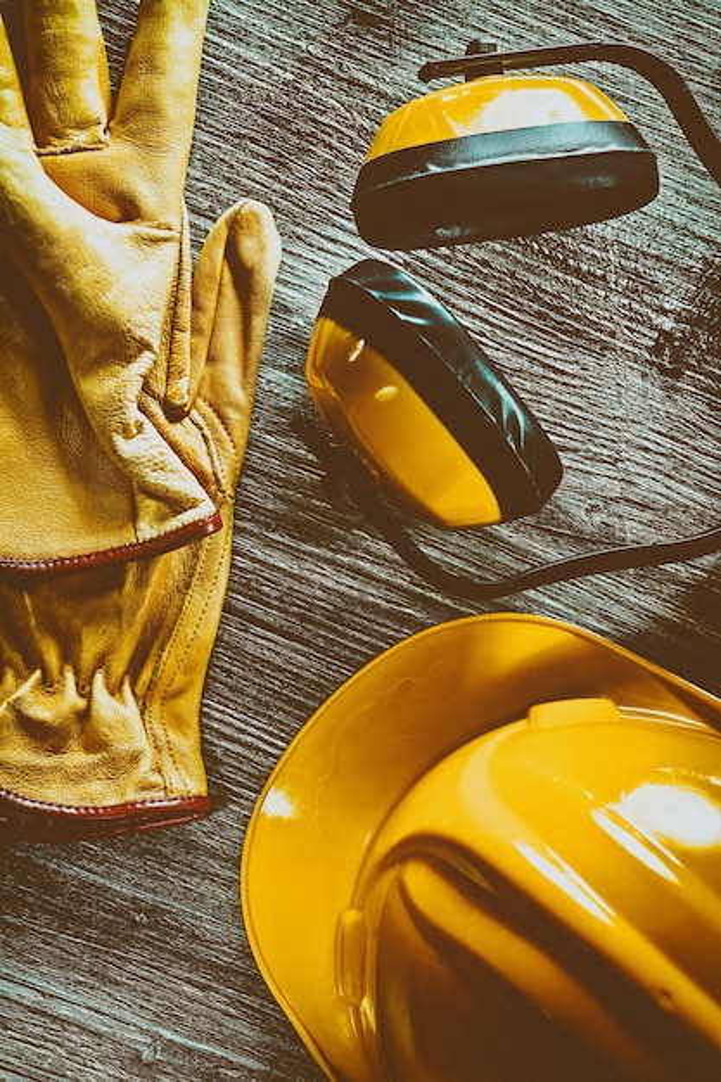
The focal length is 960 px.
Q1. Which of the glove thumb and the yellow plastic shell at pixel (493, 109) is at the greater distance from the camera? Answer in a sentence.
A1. Between the glove thumb and the yellow plastic shell at pixel (493, 109), the greater distance from the camera belongs to the glove thumb.

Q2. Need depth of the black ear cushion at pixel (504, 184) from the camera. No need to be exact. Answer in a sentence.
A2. The black ear cushion at pixel (504, 184) has a depth from the camera of 266 mm.

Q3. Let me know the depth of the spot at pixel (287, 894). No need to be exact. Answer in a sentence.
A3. In this image, the depth of the spot at pixel (287, 894) is roughly 341 mm.

